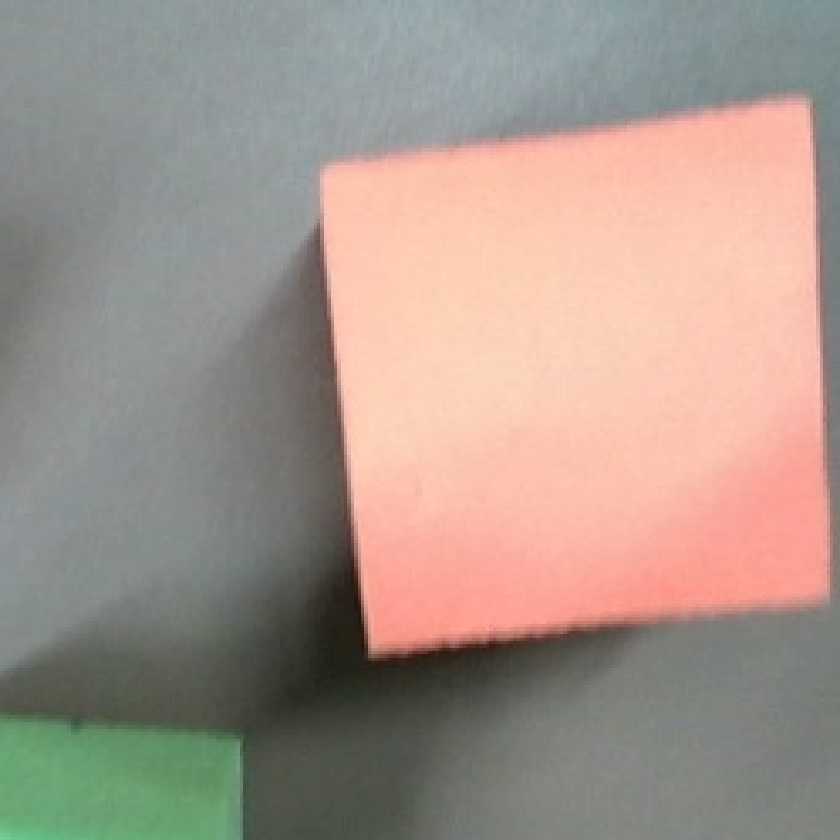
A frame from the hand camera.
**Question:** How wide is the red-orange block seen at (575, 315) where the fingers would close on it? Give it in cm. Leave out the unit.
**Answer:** 5.9

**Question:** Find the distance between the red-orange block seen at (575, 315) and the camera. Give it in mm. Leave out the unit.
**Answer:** 161

